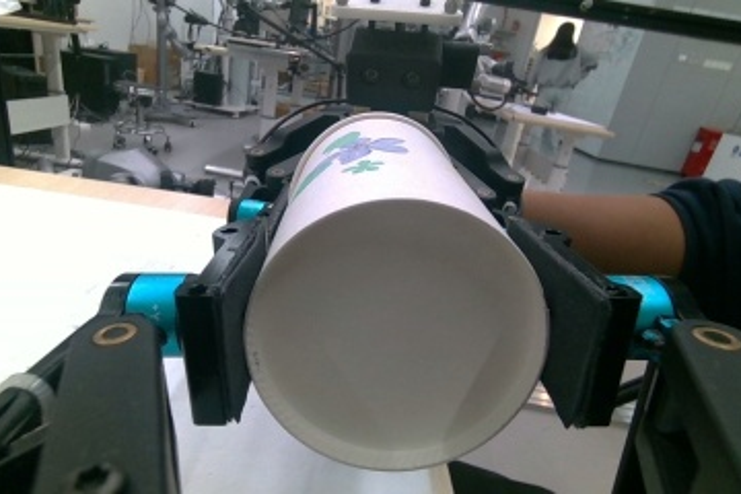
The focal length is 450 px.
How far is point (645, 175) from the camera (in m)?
4.963
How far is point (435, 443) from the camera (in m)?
0.085
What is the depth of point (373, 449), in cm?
8.5
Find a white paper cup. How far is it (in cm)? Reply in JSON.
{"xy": [396, 315], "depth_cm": 7.9}
